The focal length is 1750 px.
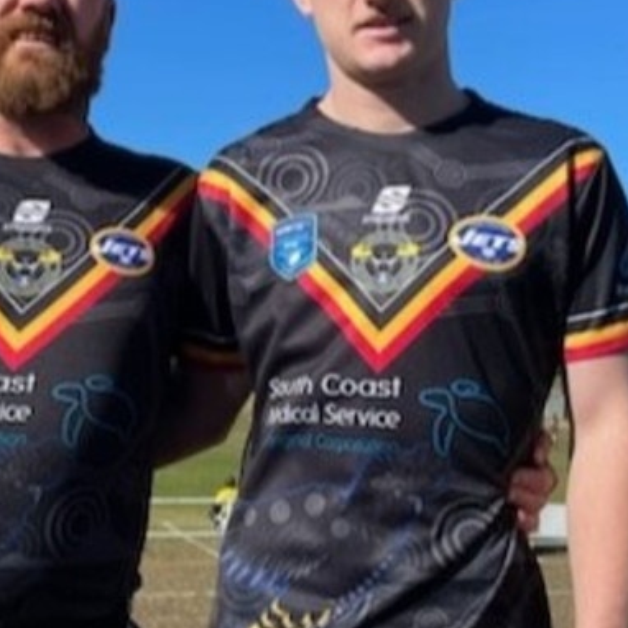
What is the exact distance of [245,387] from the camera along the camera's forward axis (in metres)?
3.82

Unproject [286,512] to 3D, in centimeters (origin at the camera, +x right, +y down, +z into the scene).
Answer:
(-5, 37, 327)

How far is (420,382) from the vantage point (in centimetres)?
326

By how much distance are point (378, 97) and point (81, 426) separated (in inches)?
35.2

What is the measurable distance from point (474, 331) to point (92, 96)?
3.61 feet

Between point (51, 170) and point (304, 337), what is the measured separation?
794 millimetres

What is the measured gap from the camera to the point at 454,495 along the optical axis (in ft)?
10.6

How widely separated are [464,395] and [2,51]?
4.13 feet

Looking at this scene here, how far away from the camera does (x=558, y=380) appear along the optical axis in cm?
347

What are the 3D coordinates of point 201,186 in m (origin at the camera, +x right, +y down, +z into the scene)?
(-0.23, -0.26, 3.63)

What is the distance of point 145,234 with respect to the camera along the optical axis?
12.2 ft

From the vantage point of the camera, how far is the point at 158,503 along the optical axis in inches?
1427

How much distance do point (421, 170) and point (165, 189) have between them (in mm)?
686

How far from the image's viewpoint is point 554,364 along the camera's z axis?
3.38 m

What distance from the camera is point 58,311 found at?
143 inches

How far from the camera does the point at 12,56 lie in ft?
12.1

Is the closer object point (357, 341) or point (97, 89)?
point (357, 341)

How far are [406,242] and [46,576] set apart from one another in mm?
974

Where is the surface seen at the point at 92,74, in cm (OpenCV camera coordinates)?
(-49, -53, 382)
